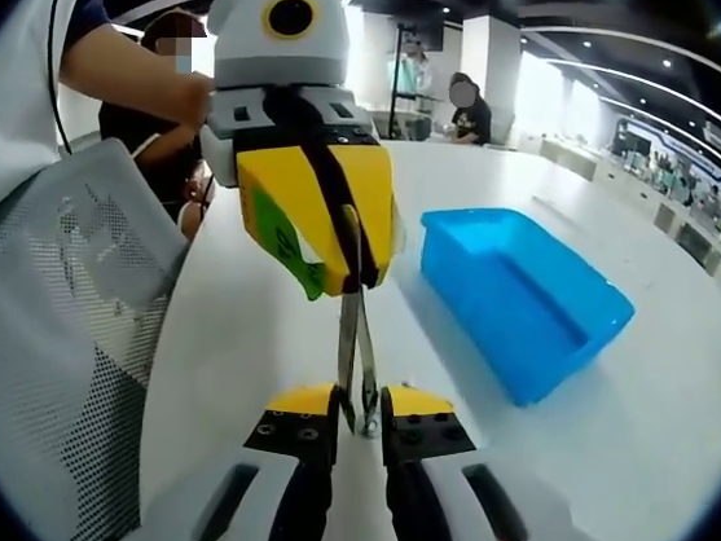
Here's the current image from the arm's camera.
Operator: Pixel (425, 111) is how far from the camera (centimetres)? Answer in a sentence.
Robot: The z-distance from the camera to pixel (425, 111) is 220.5 centimetres.
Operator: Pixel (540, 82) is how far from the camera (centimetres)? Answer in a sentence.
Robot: The z-distance from the camera to pixel (540, 82) is 304.6 centimetres.
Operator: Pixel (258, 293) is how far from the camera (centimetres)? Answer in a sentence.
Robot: The z-distance from the camera to pixel (258, 293) is 21.3 centimetres.
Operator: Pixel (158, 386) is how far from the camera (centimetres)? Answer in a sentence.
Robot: The z-distance from the camera to pixel (158, 386) is 13.3 centimetres.
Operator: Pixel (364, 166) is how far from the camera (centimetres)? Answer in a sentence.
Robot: The z-distance from the camera to pixel (364, 166) is 9.5 centimetres.
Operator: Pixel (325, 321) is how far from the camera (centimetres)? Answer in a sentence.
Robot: The z-distance from the camera to pixel (325, 321) is 19.4 centimetres.
